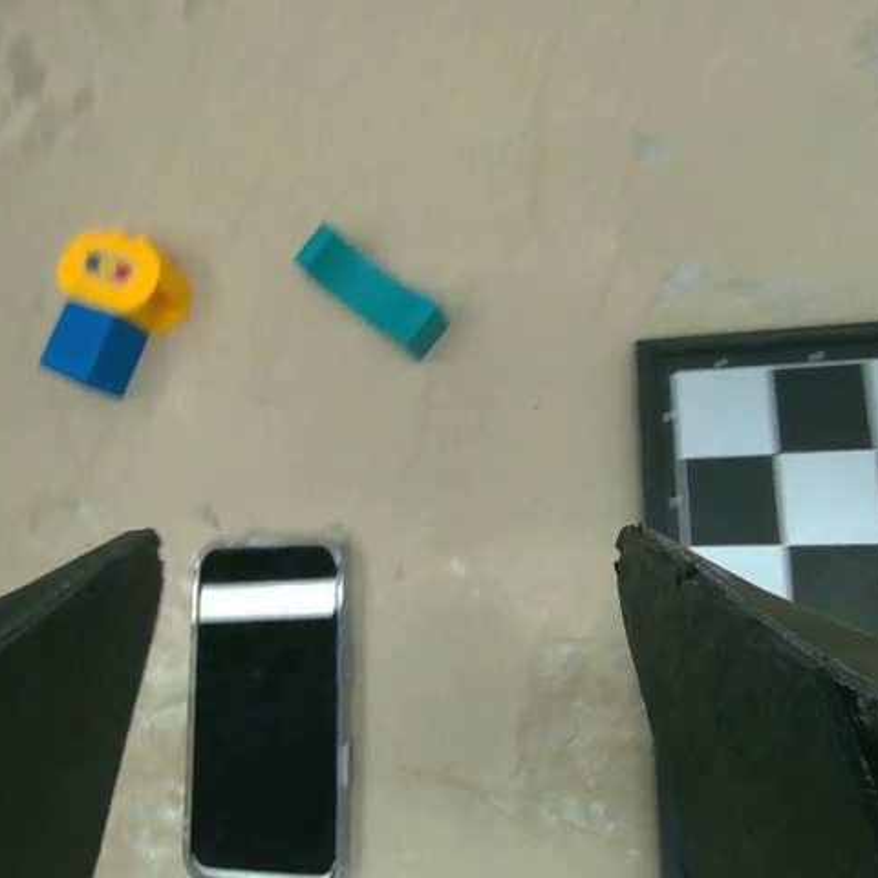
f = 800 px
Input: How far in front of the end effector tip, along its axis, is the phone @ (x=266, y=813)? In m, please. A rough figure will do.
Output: ~0.04 meters
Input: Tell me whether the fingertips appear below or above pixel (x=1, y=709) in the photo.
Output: above
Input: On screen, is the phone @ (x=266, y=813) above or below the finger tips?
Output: below
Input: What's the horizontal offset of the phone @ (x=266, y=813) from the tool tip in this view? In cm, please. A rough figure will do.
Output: 5 centimeters left
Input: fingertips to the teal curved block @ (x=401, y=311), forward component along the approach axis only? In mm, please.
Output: ~214 millimeters
